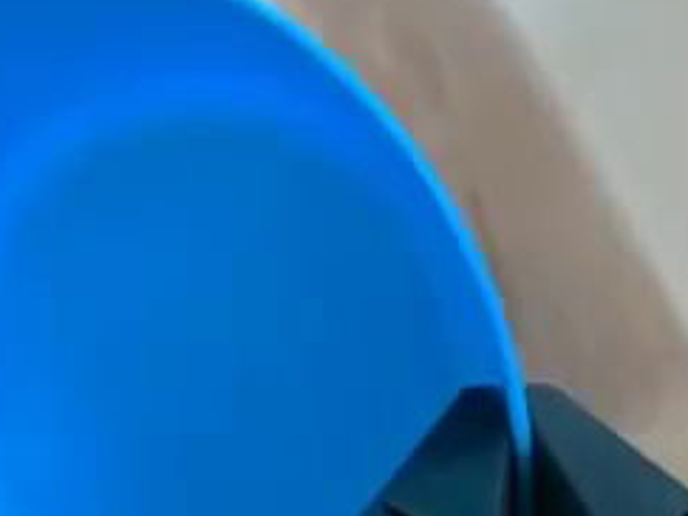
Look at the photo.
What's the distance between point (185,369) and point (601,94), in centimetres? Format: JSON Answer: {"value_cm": 9.0}
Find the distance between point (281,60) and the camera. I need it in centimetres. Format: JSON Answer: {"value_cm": 12.1}
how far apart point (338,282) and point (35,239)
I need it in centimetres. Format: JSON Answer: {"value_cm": 4.6}
